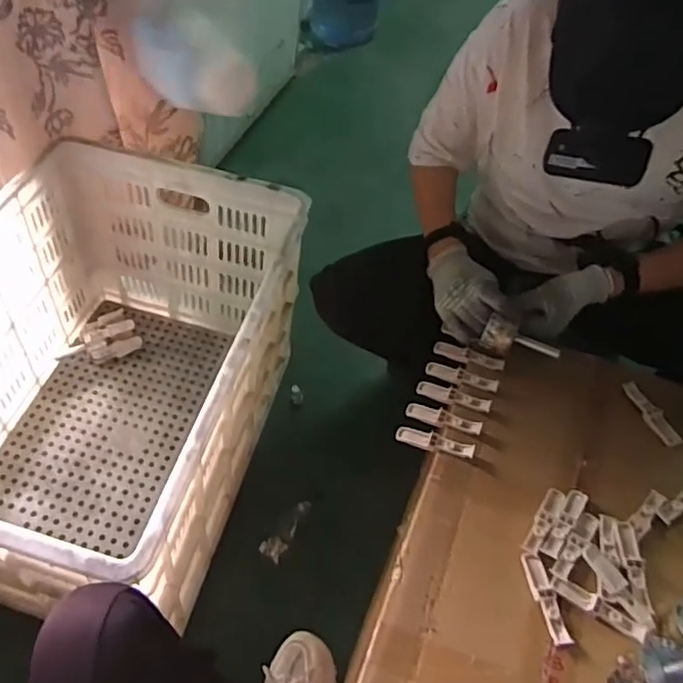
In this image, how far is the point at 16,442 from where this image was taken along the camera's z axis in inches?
41.59

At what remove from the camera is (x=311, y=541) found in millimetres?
1013

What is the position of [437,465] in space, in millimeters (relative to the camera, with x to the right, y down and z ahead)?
(117, 158, 760)

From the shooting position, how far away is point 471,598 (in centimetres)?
67.5

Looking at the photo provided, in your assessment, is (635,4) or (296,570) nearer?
(635,4)

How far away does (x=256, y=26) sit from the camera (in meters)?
1.700

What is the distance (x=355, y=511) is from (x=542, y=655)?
16.56 inches

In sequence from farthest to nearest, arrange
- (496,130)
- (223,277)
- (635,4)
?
(223,277) > (496,130) > (635,4)

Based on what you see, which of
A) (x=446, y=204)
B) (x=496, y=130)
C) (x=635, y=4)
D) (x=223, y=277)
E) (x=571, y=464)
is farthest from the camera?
(x=223, y=277)

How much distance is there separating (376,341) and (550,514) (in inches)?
15.20

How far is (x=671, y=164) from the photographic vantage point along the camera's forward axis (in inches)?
34.09

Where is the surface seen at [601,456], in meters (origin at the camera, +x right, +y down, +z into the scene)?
(0.337, 0.153, 0.822)

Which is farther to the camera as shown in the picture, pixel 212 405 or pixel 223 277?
pixel 223 277

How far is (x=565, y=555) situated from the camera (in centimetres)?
70.5

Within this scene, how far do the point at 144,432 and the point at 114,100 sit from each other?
24.12 inches

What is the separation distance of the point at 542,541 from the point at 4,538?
0.599 m

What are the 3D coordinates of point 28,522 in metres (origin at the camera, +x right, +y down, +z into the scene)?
(-0.540, 0.313, 0.969)

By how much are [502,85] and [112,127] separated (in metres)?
0.645

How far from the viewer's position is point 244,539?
3.325 feet

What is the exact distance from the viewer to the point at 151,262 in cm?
119.4

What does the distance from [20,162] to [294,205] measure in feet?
1.567

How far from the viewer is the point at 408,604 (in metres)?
0.655

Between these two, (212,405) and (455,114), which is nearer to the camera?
(212,405)
